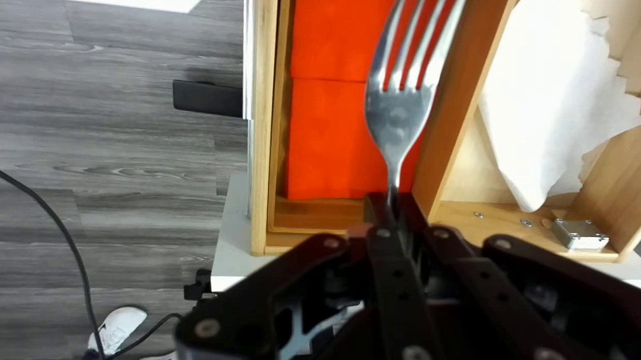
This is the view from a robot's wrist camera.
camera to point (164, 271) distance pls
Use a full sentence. The distance between the lens and point (164, 271) is 1.473 metres.
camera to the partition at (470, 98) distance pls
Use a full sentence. The distance between the lens and the partition at (470, 98) is 0.289 metres.
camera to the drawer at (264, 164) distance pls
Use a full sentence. The distance between the lens and the drawer at (264, 164) is 0.290 metres.
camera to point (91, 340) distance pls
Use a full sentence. The distance between the lens and point (91, 340) is 1.662 metres.
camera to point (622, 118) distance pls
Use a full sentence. The distance between the lens and point (622, 118) is 0.372 metres.
